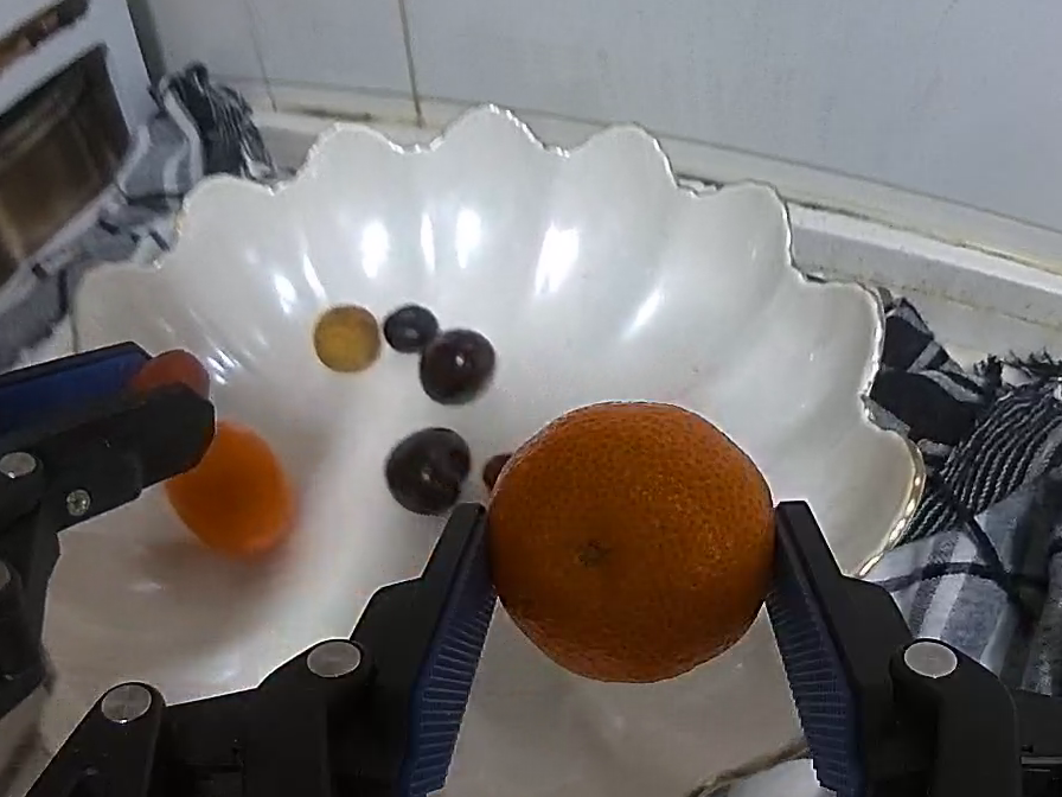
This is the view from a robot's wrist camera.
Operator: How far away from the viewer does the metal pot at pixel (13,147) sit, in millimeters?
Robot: ~278 mm
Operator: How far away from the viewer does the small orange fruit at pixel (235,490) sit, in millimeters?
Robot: ~199 mm
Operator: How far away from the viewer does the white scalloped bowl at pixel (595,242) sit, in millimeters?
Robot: ~291 mm
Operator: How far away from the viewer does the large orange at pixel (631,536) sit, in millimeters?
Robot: ~99 mm
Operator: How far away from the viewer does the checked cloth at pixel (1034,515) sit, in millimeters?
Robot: ~212 mm
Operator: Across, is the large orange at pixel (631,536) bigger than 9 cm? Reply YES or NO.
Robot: NO
